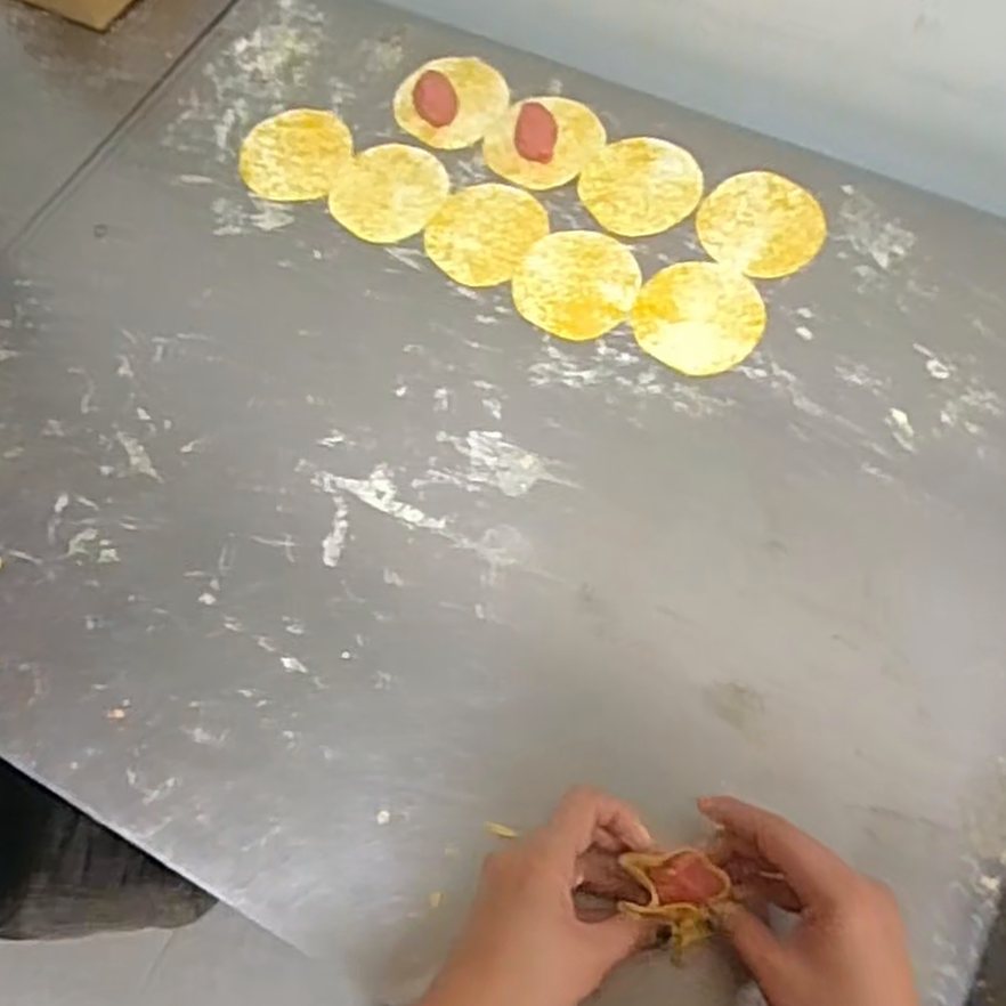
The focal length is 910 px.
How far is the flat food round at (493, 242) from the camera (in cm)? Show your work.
Endpoints: (525, 191), (452, 280)
Actual span: about 8.0 cm
Apparent span = sqrt((525 - 452)^2 + (280 - 191)^2) = 115 px
Depth = focal length * actual span / apparent span = 910 * 8.0 / 115 = 63.3 cm
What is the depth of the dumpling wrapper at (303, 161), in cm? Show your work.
Endpoints: (239, 153), (352, 153)
Actual span: about 8.4 cm
Apparent span = 352 - 239 = 113 px
Depth = focal length * actual span / apparent span = 910 * 8.4 / 113 = 67.6 cm
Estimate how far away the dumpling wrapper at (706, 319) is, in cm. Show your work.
Endpoints: (629, 319), (766, 319)
Actual span: about 9.1 cm
Apparent span = 766 - 629 = 137 px
Depth = focal length * actual span / apparent span = 910 * 9.1 / 137 = 60.4 cm
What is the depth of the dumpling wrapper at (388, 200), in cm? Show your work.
Endpoints: (328, 193), (449, 193)
Actual span: about 8.6 cm
Apparent span = 449 - 328 = 121 px
Depth = focal length * actual span / apparent span = 910 * 8.6 / 121 = 64.7 cm
